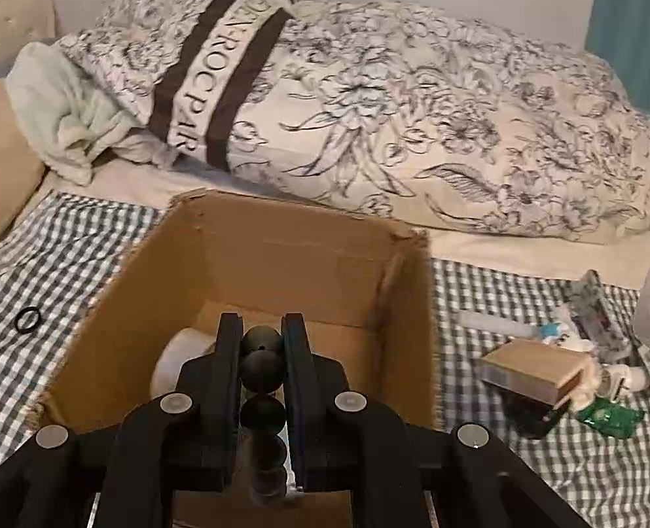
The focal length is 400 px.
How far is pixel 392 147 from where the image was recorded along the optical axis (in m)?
0.54

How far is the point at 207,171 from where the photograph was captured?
0.67 meters

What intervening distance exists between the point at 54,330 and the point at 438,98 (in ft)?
2.02

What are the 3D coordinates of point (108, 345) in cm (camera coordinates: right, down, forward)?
(-15.2, 6.2, 25.7)

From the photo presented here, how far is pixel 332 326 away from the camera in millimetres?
444

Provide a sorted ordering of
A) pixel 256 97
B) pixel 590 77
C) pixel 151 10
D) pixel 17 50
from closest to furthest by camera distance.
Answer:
pixel 256 97 < pixel 151 10 < pixel 590 77 < pixel 17 50

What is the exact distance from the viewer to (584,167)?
0.59m

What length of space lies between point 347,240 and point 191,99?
320 millimetres

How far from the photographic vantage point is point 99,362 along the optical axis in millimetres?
245

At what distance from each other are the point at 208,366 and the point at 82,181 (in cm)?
64.4

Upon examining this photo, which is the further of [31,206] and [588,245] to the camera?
[588,245]

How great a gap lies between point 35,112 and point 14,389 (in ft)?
1.55

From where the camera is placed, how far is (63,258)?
1.483 feet

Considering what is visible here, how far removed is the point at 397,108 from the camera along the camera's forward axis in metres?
0.55

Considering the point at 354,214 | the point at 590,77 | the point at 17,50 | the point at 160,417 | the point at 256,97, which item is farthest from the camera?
the point at 17,50

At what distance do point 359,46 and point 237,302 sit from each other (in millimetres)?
458

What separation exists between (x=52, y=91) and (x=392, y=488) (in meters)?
0.75

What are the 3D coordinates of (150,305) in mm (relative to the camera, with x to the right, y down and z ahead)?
(-145, 38, 316)

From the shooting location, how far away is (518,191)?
567 millimetres

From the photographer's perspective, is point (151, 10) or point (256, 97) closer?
point (256, 97)

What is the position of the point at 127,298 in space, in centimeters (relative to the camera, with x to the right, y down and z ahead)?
(-14.8, 2.8, 28.0)

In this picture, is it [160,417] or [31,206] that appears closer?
[160,417]

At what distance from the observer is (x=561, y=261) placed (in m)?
0.59
